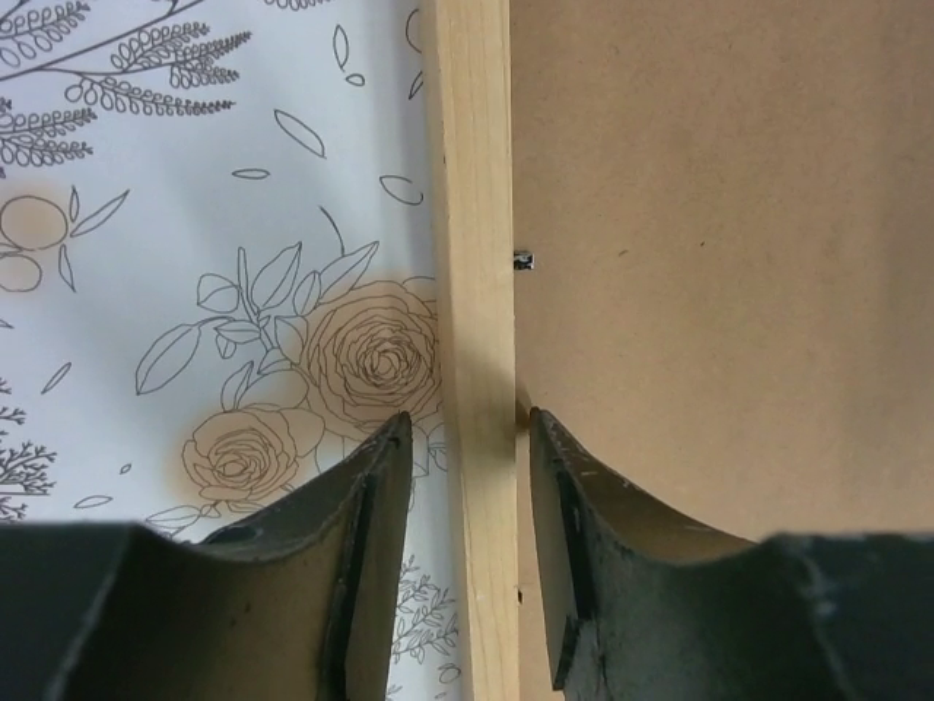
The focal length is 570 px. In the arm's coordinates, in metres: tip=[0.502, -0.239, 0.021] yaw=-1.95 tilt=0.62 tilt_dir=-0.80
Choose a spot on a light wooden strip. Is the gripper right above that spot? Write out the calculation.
Light wooden strip: pixel (464, 29)
Going straight down, the gripper lands at: (468, 427)
Gap right in the image ≈ -0.002 m
Gap up in the image ≈ 0.092 m
Image right, in the arm's axes = (cos(yaw), sin(yaw)) = (cos(-1.95), sin(-1.95)) = (-0.370, -0.929)
Image up, in the arm's axes = (-sin(yaw), cos(yaw)) = (0.929, -0.370)
Move = gap right * image right + gap up * image up = -0.002 * (-0.370, -0.929) + 0.092 * (0.929, -0.370) = (0.086, -0.032) m
New position = tip + move = (0.502, -0.239) + (0.086, -0.032) = (0.588, -0.271) m
Distance to move = sqrt(0.086^2 + (-0.032)^2) = 0.092 m
Lined up (within 0.02 m)? 0.092 >= 0.02, so no
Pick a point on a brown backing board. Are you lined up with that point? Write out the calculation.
Brown backing board: pixel (724, 156)
Going straight down, the gripper lands at: (468, 427)
Gap right in the image ≈ 0.074 m
Gap up in the image ≈ 0.068 m
Image right, in the arm's axes = (cos(yaw), sin(yaw)) = (cos(-1.95), sin(-1.95)) = (-0.370, -0.929)
Image up, in the arm's axes = (-sin(yaw), cos(yaw)) = (0.929, -0.370)
Move = gap right * image right + gap up * image up = 0.074 * (-0.370, -0.929) + 0.068 * (0.929, -0.370) = (0.036, -0.094) m
New position = tip + move = (0.502, -0.239) + (0.036, -0.094) = (0.538, -0.333) m
Distance to move = sqrt(0.036^2 + (-0.094)^2) = 0.101 m
Lined up (within 0.02 m)? 0.101 >= 0.02, so no
